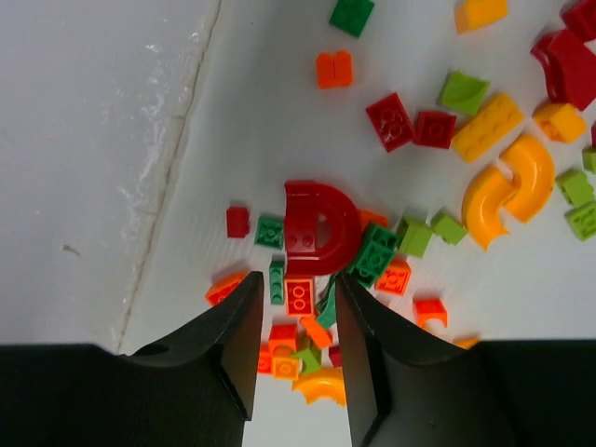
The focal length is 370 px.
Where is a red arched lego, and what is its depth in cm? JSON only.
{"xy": [309, 199], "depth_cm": 18.9}
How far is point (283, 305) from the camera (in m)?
0.218
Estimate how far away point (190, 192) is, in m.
0.201
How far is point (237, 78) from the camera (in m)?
0.180
